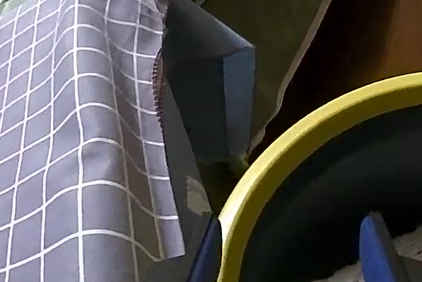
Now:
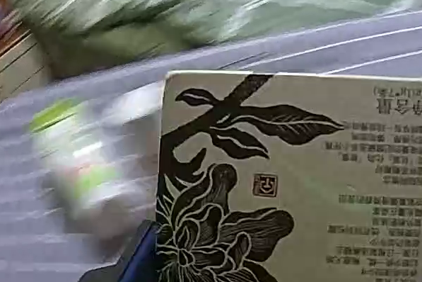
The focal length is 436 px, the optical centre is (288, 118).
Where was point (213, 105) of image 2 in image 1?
moved
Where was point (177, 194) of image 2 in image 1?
moved
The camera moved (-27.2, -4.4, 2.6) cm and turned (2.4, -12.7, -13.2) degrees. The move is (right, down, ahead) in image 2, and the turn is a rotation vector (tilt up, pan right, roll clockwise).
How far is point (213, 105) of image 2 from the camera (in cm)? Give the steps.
In image 1: it moved, so can't triangulate
Estimated depth ≈ 11.3 cm
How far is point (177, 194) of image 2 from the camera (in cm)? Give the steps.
In image 1: it moved, so can't triangulate
Estimated depth ≈ 11.0 cm
